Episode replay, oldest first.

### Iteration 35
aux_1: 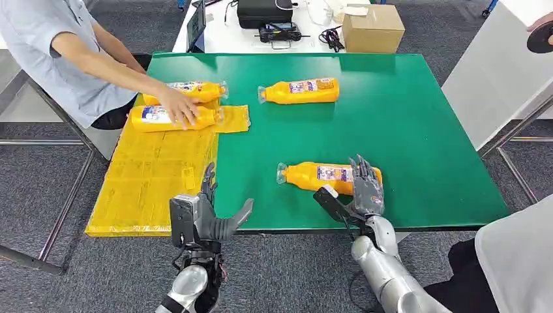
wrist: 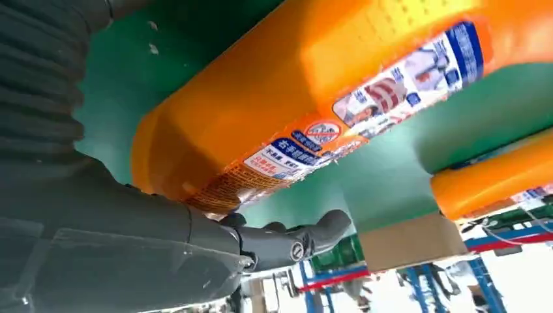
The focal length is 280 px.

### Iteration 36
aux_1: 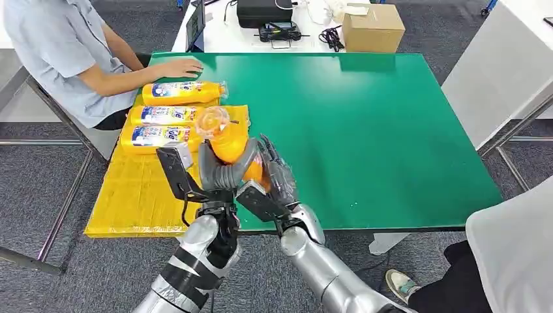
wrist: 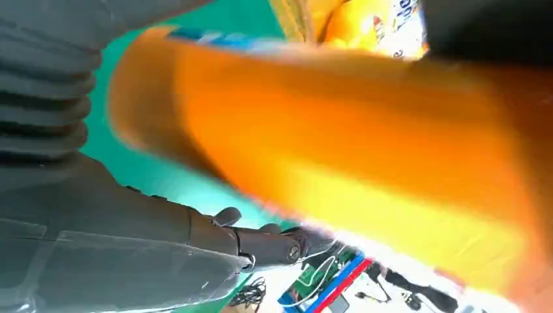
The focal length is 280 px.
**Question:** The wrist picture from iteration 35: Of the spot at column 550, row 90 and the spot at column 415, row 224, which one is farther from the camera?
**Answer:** spot at column 415, row 224

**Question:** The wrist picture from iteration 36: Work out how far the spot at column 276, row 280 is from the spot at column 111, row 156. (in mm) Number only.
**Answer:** 886

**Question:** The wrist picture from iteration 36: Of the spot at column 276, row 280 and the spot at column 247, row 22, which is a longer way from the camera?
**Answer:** spot at column 276, row 280

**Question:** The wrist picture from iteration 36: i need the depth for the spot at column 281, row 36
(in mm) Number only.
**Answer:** 355

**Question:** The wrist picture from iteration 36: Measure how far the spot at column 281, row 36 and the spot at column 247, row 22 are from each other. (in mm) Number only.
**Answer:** 61

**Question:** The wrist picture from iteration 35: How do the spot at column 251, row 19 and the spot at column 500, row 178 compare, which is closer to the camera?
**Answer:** spot at column 251, row 19

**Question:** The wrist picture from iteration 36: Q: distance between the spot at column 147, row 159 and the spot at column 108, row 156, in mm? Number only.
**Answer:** 44

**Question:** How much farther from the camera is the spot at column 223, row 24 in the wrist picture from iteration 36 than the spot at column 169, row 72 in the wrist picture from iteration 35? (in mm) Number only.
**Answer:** 128

